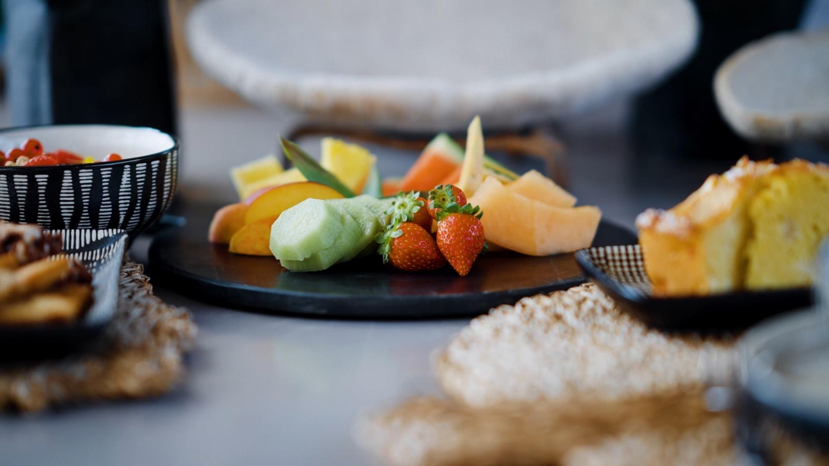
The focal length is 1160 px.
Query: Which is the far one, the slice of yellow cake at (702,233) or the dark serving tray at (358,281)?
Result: dark serving tray
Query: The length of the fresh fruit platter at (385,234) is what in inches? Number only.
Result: 11.7
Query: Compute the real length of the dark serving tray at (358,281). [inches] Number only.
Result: 11.3
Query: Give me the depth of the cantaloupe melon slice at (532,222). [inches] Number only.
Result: 29.0
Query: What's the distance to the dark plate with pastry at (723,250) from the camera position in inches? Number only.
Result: 23.3
